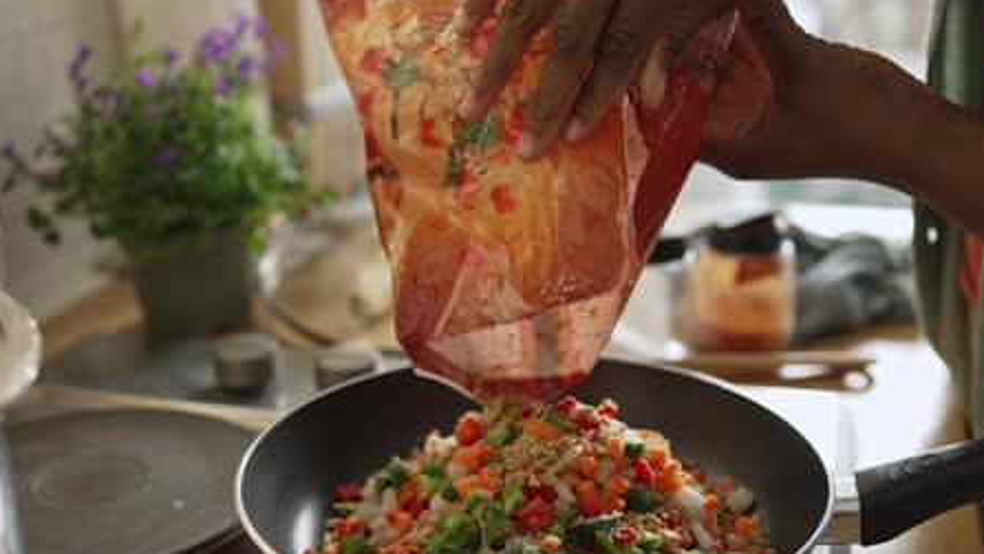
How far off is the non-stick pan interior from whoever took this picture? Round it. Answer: Somewhere near 83 centimetres.
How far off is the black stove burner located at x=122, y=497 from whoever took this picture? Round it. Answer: Somewhere near 76 centimetres.
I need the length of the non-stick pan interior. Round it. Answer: 27 centimetres end to end.
